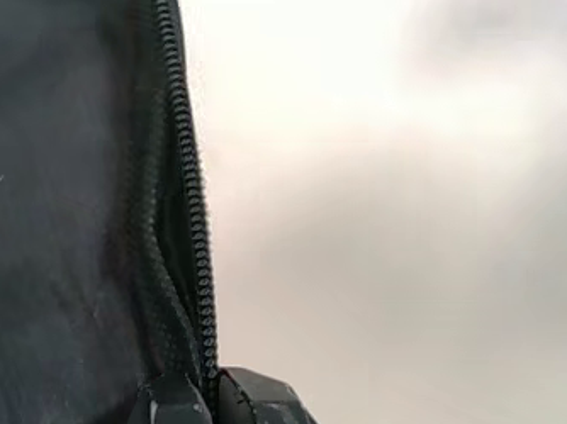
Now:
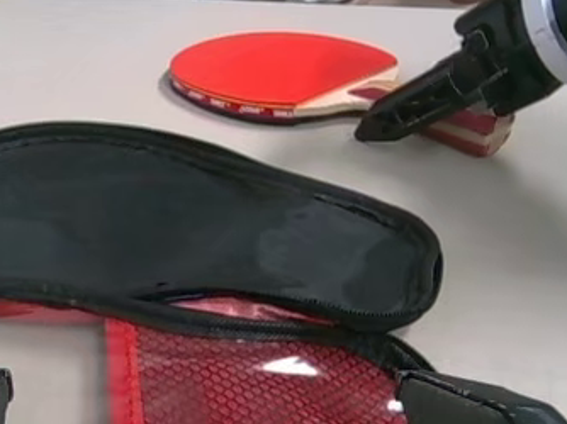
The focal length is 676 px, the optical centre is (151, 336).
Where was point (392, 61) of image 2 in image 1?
out of view
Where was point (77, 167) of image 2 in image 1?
out of view
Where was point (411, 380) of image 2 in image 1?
on the gripper
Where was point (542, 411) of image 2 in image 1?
on the gripper
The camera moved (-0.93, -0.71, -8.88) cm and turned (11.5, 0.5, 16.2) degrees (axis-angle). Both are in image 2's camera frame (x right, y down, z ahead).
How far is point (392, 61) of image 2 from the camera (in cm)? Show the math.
Match in image 1: out of view, so can't triangulate
Depth by eye ~ 48.7 cm
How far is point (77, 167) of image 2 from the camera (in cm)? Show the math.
Match in image 1: out of view, so can't triangulate
Depth by eye ~ 39.1 cm
